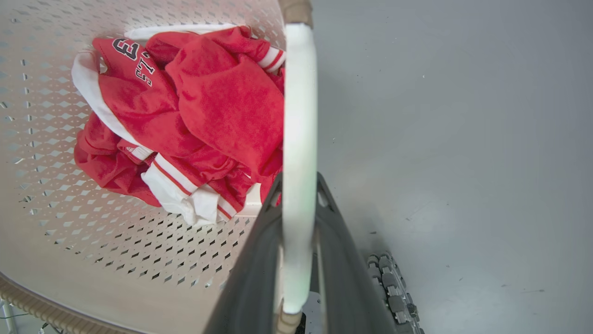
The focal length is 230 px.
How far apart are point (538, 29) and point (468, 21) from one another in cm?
11.1

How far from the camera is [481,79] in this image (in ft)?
1.253

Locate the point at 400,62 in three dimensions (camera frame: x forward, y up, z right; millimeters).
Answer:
(401, 179, 187)

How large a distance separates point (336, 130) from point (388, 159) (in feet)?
0.386

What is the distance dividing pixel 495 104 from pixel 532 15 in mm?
145

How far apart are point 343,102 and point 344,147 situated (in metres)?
0.087

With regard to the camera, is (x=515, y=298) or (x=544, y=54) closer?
(x=544, y=54)

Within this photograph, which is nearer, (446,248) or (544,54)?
(544,54)

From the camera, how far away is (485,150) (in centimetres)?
40.8

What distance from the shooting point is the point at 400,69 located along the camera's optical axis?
40.3 cm

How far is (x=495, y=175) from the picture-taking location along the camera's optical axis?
41.5 cm

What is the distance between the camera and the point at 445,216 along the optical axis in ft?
1.492

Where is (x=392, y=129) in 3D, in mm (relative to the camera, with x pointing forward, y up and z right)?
(432, 66, 185)

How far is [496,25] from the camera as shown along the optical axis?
0.358 metres

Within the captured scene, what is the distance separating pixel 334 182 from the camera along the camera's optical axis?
1.588 ft

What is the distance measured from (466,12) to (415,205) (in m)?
0.348

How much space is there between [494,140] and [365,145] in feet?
0.736

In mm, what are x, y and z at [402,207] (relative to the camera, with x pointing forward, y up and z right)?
(469, -90, 221)

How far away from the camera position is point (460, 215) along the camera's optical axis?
0.448m

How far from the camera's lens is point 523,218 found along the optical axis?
425mm
